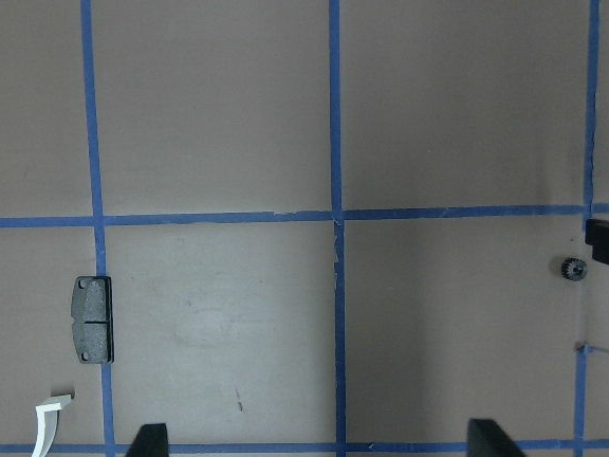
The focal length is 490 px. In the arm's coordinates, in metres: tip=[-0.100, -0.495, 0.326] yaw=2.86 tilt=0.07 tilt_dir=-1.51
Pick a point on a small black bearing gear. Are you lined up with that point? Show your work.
Small black bearing gear: pixel (573, 269)
Going straight down, the gripper lands at: (300, 298)
Error right in the picture ≈ 0.268 m
Error up in the picture ≈ 0.026 m
Picture right, in the arm's axes = (cos(yaw), sin(yaw)) = (cos(2.86), sin(2.86)) = (-0.961, 0.278)
Picture up, in the arm's axes = (-sin(yaw), cos(yaw)) = (-0.278, -0.961)
Move = error right · picture right + error up · picture up = 0.268 · (-0.961, 0.278) + 0.026 · (-0.278, -0.961) = (-0.265, 0.050) m
New position = tip + move = (-0.100, -0.495) + (-0.265, 0.050) = (-0.365, -0.445) m
Length of the move = √((-0.265)² + 0.050²) = 0.270 m
Lined up (within 0.02 m)? 0.270 ≥ 0.02, so no
